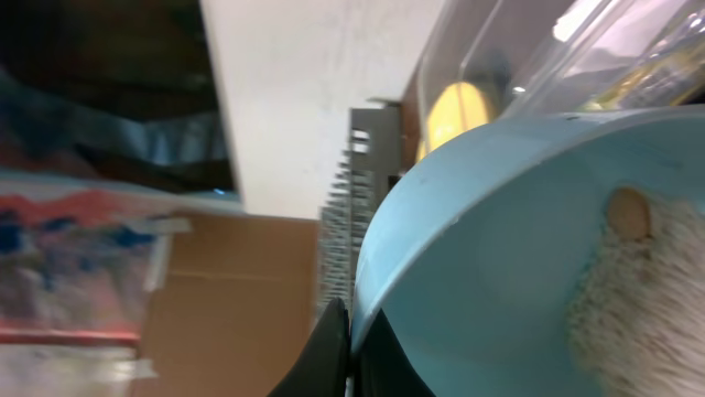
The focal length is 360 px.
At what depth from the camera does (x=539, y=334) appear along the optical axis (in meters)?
0.149

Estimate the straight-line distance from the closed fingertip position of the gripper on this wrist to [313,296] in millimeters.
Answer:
1145

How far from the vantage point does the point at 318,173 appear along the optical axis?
999 mm

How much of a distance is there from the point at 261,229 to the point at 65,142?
24.43 inches

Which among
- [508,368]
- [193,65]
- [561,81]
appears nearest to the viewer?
[508,368]

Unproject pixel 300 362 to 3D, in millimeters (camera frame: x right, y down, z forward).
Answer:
(-9, 29, 62)

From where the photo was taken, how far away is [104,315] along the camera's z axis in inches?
42.01

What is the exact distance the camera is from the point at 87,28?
679 millimetres

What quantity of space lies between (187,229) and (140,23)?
71.6cm

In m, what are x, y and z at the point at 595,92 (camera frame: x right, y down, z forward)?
(0.163, -0.069, 0.234)

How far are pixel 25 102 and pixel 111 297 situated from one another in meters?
0.586

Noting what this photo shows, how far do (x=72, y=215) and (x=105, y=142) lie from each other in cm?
34.7

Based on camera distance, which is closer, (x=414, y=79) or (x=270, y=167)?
(x=414, y=79)

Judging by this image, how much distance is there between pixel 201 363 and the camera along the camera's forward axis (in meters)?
1.050

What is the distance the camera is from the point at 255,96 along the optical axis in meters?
0.733

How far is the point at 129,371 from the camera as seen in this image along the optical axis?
1.022 meters

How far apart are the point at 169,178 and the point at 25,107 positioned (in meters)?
0.381

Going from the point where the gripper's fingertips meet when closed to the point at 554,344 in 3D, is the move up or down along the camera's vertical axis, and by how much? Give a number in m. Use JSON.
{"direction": "down", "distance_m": 0.026}

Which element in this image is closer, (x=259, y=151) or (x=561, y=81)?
(x=561, y=81)

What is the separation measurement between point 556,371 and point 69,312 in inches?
52.19

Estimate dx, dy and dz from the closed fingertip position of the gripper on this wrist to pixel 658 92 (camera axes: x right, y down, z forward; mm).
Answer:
(144, -84, 70)

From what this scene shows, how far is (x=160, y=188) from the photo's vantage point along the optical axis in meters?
1.201

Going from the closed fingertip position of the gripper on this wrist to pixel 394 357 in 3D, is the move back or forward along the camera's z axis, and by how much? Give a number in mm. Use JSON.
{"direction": "back", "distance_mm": 32}

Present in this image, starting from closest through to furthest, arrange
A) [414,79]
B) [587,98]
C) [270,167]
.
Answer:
[587,98]
[414,79]
[270,167]

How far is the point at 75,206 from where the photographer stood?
117.5cm

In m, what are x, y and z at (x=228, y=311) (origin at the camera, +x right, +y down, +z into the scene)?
(-0.380, 0.361, 1.122)

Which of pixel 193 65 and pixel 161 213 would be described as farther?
pixel 161 213
